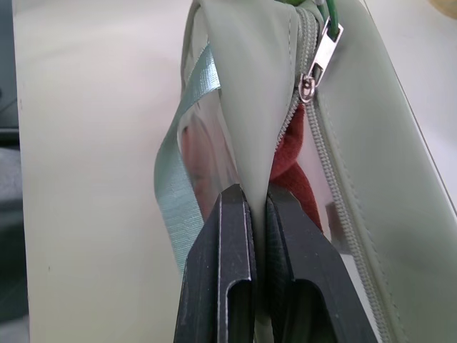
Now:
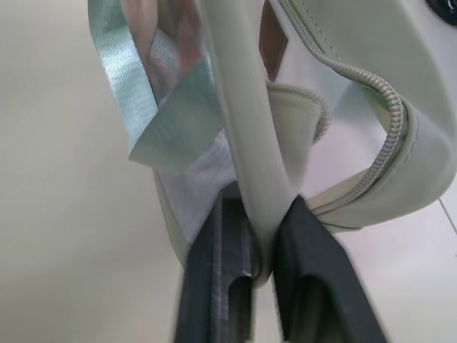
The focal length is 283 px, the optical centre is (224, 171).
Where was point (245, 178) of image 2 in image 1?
moved
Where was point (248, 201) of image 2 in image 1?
moved
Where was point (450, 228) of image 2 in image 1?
out of view
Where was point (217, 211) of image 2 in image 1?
on the gripper
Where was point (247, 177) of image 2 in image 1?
moved
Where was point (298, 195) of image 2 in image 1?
on the gripper
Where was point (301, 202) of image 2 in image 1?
on the gripper
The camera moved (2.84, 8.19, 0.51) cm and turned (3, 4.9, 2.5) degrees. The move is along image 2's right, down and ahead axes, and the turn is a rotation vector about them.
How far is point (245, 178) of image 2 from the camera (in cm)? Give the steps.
In image 1: it moved, so can't triangulate
Depth ≈ 6.7 cm
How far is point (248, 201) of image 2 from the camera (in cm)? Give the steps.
In image 1: it moved, so can't triangulate
Depth ≈ 6.8 cm
